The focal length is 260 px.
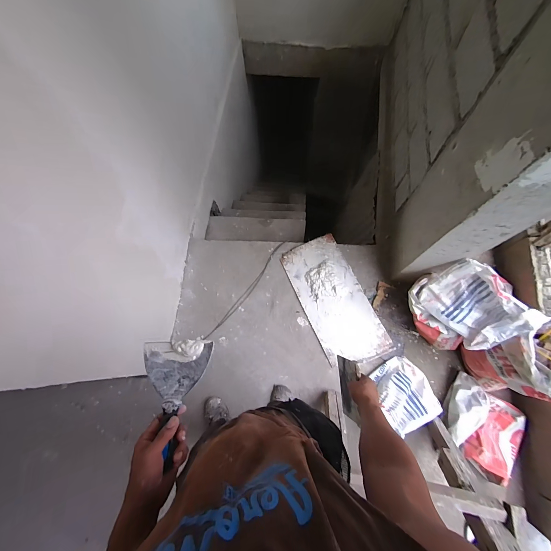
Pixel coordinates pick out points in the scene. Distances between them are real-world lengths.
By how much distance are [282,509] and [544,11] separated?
3.881 feet

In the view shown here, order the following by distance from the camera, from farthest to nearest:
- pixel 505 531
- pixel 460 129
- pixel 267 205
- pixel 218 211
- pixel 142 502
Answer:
pixel 267 205 > pixel 218 211 > pixel 460 129 > pixel 505 531 > pixel 142 502

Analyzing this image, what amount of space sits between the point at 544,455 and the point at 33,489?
101.60 inches

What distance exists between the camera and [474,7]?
98.3cm

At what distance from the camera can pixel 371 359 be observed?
1.388 metres

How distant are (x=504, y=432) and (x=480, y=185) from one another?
120.8 cm

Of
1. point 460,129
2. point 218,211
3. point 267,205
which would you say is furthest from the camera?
point 267,205

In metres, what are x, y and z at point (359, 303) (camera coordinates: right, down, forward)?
(0.497, 0.166, 1.501)

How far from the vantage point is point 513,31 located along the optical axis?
0.740m

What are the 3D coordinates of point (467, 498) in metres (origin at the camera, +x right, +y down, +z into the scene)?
(0.602, 0.702, 0.801)

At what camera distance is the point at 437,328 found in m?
1.240

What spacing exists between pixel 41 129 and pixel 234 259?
1021 mm

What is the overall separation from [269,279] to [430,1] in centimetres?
188.3

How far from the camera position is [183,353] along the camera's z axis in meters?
0.486

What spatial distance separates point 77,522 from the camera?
1.413 meters

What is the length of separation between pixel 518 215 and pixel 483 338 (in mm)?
604

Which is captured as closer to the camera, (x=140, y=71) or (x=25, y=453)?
(x=140, y=71)

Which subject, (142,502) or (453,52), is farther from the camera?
(453,52)

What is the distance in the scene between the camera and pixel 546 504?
3.620 feet

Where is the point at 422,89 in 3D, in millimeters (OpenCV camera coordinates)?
(813, -1027, 1406)

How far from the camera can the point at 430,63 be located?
134.7 cm

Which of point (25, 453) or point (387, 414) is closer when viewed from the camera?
point (387, 414)

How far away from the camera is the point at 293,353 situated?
143.3 cm
